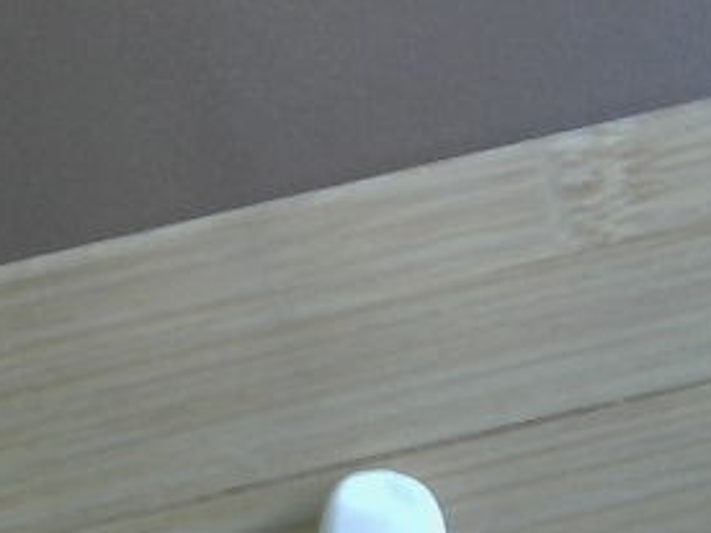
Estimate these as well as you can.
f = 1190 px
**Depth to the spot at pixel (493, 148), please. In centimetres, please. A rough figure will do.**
21

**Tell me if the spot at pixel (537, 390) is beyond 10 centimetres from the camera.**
Yes

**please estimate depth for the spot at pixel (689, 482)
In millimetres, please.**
180

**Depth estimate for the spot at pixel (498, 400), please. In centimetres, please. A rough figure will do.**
18

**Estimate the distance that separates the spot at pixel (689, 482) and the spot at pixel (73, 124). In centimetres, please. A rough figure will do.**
11

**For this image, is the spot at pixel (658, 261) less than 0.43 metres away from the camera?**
Yes

